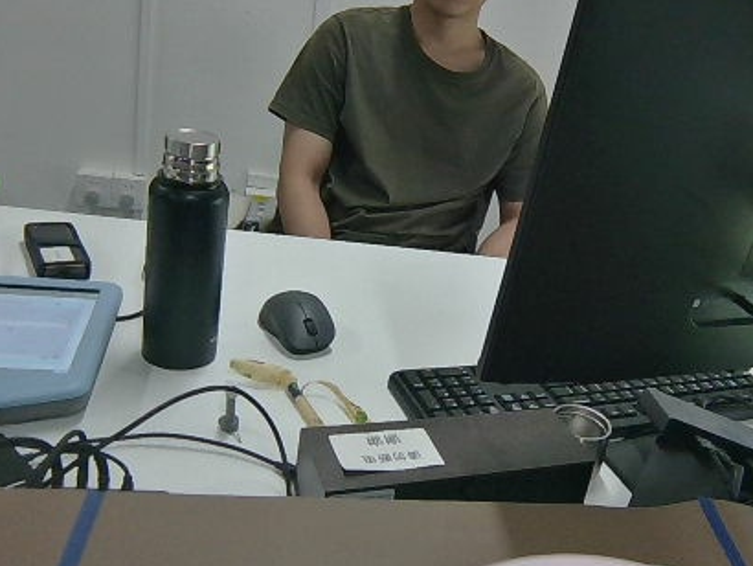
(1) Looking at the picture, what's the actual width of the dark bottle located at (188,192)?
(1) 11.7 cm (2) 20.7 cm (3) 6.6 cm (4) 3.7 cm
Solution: 3
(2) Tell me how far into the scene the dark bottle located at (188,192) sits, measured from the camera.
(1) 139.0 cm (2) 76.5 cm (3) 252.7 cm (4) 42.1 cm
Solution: 2
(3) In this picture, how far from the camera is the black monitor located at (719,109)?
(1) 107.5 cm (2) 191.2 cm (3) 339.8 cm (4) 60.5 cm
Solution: 4
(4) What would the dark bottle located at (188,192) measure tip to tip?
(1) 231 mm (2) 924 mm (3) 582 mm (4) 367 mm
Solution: 1
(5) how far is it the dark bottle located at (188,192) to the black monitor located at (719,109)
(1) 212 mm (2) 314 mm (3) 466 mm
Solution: 3
